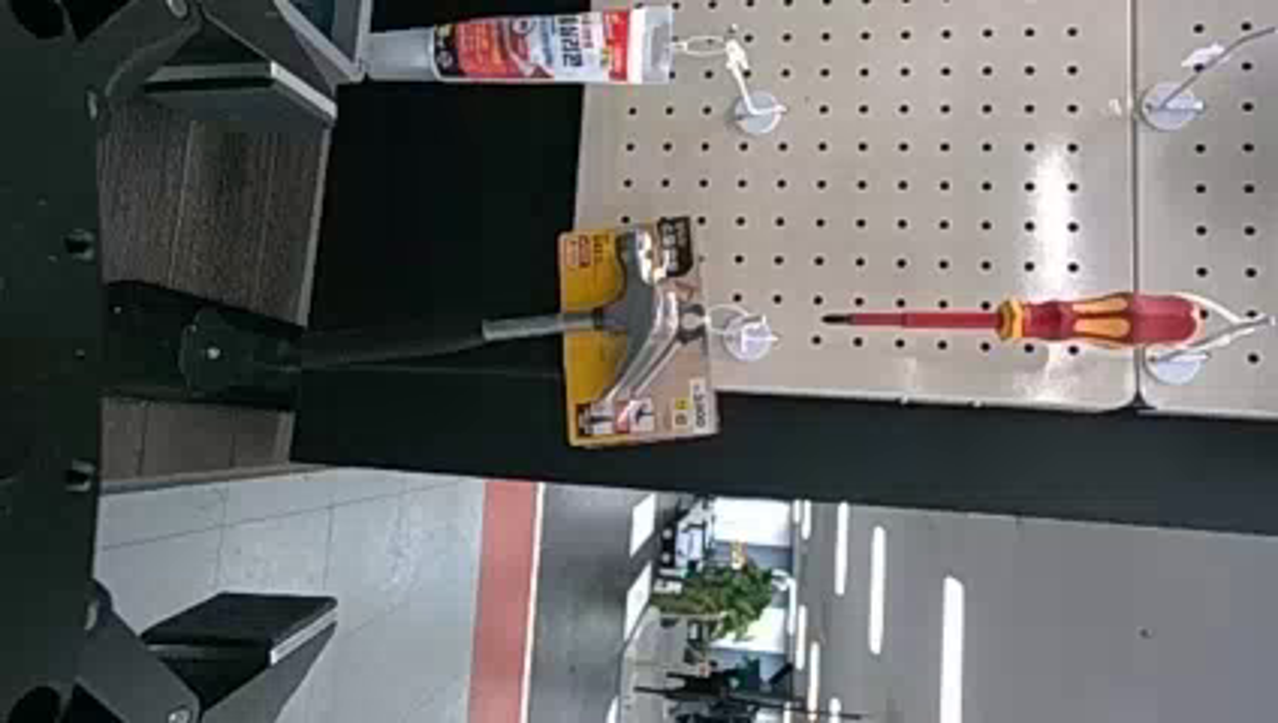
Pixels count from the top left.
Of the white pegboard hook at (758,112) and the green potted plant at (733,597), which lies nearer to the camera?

the white pegboard hook

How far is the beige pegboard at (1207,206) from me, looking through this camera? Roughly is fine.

18 inches

